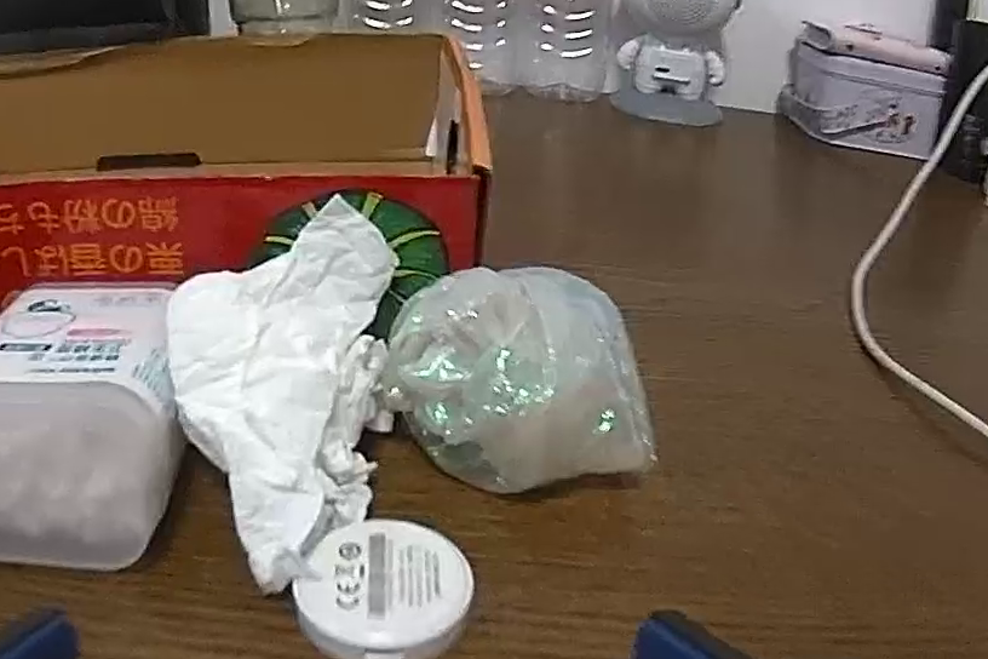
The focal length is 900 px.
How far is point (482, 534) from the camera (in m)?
0.23
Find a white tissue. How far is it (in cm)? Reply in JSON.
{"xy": [273, 360], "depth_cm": 21.6}
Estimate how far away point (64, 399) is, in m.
0.20
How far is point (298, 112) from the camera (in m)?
0.45
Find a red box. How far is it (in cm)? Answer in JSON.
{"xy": [266, 142], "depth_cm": 46.0}
